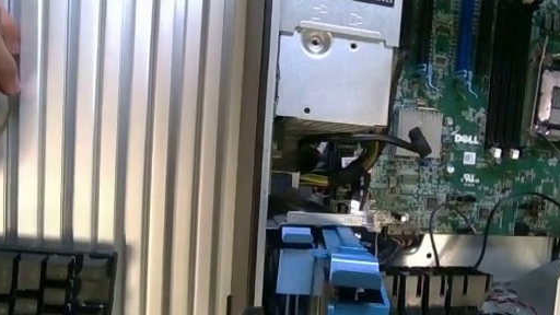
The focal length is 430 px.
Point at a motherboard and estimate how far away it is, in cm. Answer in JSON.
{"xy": [510, 14], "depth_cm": 41.3}
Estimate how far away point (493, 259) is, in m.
0.45
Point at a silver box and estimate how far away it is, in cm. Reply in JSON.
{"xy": [338, 42], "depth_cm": 23.0}
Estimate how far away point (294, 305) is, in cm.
27.9
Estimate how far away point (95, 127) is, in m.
0.36
